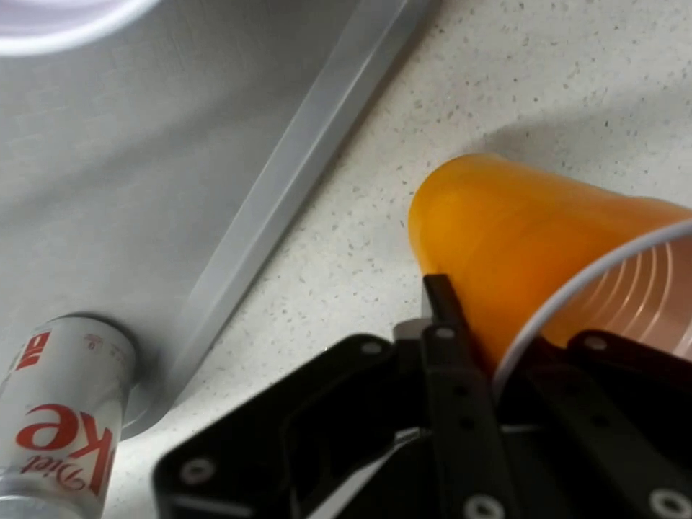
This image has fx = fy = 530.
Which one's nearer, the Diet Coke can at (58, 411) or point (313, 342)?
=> The Diet Coke can at (58, 411).
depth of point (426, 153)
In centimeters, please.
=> 26.0 cm.
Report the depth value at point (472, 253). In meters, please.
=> 0.149 m.
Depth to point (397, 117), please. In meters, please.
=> 0.247 m.
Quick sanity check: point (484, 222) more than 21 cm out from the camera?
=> No.
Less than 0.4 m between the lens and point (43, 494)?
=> Yes.
